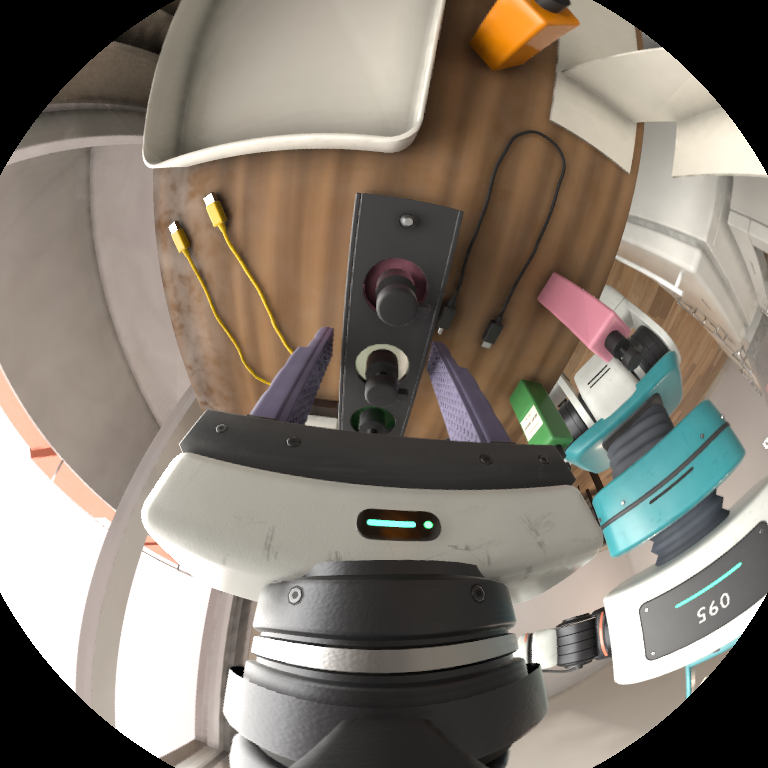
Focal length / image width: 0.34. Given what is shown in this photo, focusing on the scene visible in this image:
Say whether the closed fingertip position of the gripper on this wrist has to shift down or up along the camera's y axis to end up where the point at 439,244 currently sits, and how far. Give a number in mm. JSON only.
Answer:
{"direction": "up", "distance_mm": 46}

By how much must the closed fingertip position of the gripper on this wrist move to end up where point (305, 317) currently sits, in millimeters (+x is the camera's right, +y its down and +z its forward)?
(-92, -51, 93)

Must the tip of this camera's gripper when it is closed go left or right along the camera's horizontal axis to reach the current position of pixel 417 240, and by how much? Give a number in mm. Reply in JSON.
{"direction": "right", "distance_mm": 20}

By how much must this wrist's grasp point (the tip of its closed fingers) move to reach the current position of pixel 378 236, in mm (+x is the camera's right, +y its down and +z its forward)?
(-1, -49, -82)

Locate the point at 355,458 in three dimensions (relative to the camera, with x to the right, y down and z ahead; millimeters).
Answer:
(-8, 20, 70)

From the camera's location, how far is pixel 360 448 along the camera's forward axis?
7.4 centimetres

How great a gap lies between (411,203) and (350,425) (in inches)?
6.66

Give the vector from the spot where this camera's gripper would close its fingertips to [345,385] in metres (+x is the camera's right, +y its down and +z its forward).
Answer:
(-0.026, 0.029, -0.017)

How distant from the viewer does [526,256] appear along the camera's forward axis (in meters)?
0.243

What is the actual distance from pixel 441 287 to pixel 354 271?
50 mm

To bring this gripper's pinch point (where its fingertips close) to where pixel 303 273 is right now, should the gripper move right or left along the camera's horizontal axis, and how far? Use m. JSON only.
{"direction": "left", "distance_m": 0.087}

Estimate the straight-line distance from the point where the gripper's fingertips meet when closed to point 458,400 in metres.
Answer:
0.091

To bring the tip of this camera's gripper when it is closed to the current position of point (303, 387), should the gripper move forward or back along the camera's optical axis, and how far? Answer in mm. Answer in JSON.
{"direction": "back", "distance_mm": 87}

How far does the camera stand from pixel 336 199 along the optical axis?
21.4cm

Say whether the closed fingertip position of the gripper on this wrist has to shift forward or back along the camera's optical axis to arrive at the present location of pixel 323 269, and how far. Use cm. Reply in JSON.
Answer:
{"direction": "forward", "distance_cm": 5.6}

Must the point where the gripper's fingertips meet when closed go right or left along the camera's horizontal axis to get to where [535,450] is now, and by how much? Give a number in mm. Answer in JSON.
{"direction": "right", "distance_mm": 56}

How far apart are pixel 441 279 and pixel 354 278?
0.049 m

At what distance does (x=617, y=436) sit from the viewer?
1.184 ft

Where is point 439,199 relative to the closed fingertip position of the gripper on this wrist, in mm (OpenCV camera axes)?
(57, -154, 6)

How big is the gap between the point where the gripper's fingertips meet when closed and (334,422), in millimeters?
198
